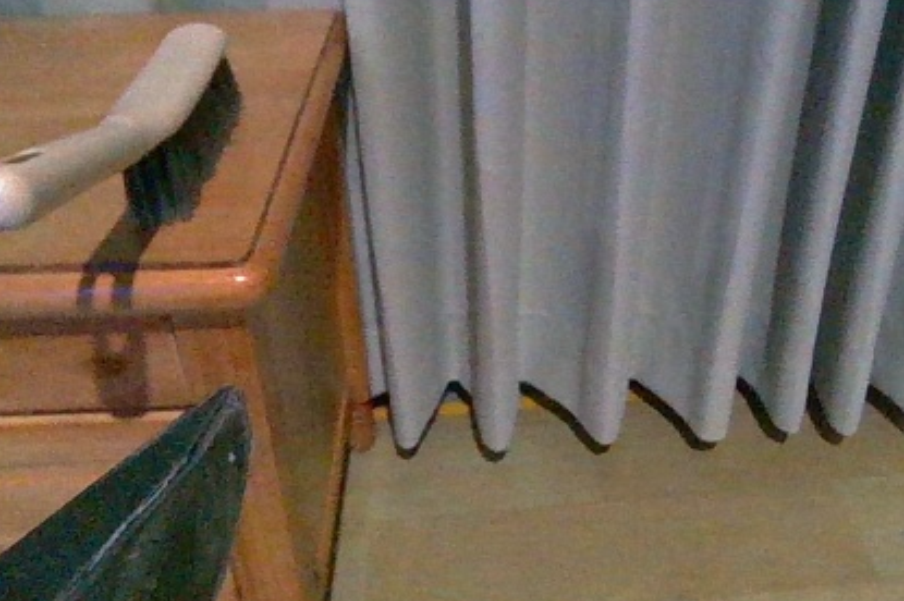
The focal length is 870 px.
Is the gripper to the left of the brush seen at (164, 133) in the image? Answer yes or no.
No
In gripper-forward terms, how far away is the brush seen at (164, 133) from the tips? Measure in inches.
12.4
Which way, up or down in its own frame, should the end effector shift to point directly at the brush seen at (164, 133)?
down
